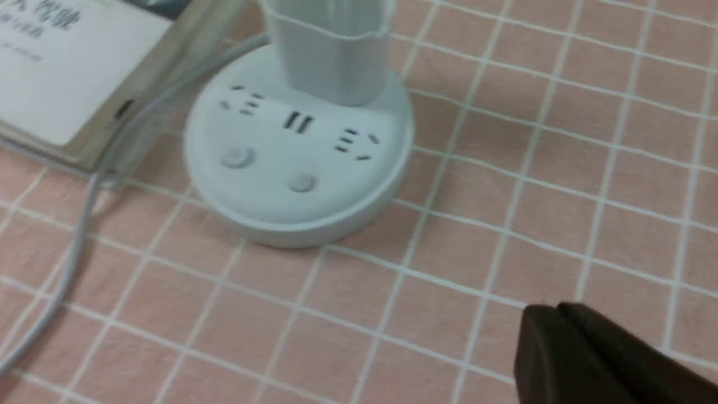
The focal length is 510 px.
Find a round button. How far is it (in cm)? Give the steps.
Pixel: (303, 183)
Endpoints: (289, 182), (316, 182)
Size in pixels = 316 - 289 = 27 px
Real size ≈ 1.5 cm
Depth = focal length × real size / size in pixels = 510 × 1.5 / 27 = 28.3 cm
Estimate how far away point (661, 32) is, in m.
0.351
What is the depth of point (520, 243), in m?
0.292
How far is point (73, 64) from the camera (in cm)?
30.6
